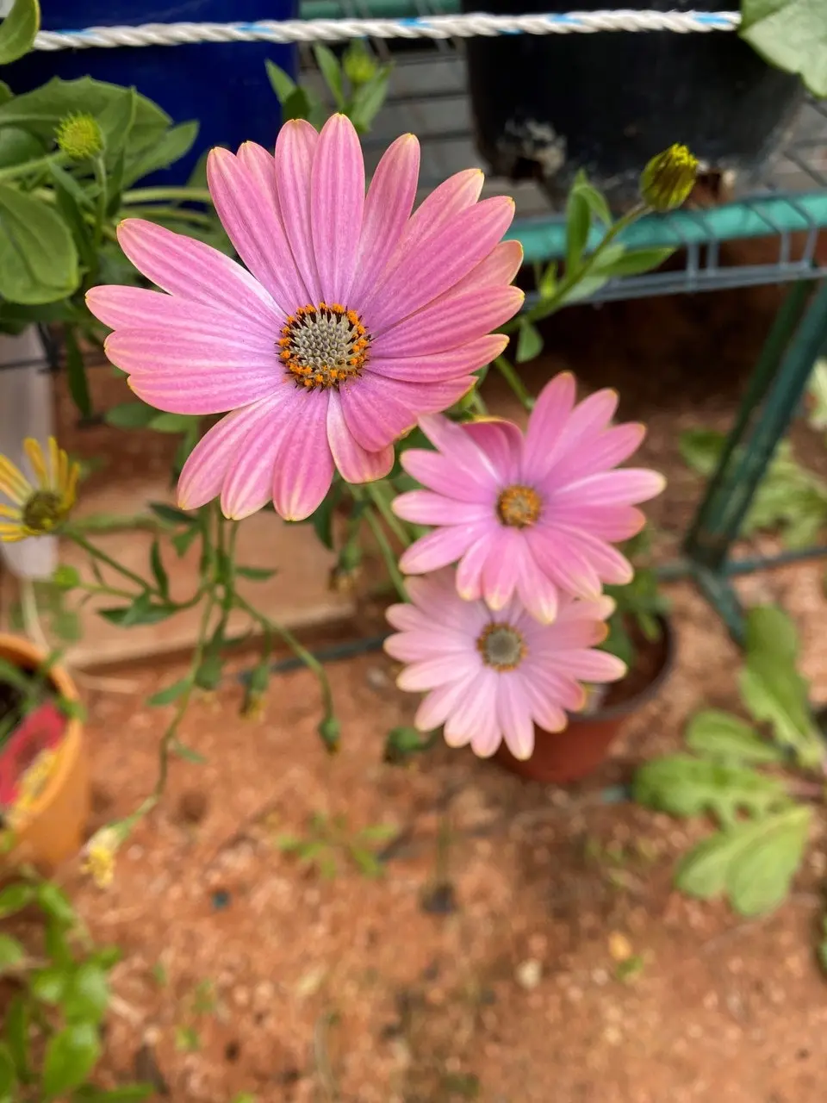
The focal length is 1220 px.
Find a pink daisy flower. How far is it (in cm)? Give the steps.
Pixel: (312, 314)
Edges: (164, 409), (507, 197)
Span in the image = √((507 − 164)² + (409 − 197)²) = 403 px
Actual span ≈ 6.5 cm
Depth = focal length × actual span / span in the image = 1220 × 6.5 / 403 = 19.7 cm
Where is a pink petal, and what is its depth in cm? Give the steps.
Pixel: (337, 205)
Edges: (334, 300), (338, 115)
Span in the image = √((338 − 334)² + (300 − 115)²) = 185 px
Actual span ≈ 3.0 cm
Depth = focal length × actual span / span in the image = 1220 × 3.0 / 185 = 19.8 cm
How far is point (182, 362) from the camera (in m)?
0.191
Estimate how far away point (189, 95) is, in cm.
26.5
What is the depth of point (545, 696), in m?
0.260
